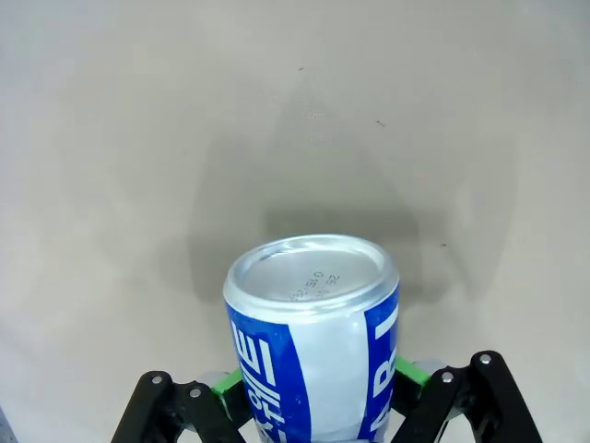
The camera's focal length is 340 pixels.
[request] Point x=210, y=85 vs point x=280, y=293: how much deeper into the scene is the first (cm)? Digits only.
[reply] 4.3
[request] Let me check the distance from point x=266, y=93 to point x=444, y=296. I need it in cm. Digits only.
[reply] 11.7
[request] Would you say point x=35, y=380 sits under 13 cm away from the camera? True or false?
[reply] False.
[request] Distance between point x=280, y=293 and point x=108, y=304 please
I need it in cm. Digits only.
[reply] 13.8
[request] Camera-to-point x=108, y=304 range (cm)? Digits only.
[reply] 17.7
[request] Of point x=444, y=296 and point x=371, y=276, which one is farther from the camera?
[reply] point x=444, y=296
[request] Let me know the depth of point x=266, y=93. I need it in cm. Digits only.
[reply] 13.1
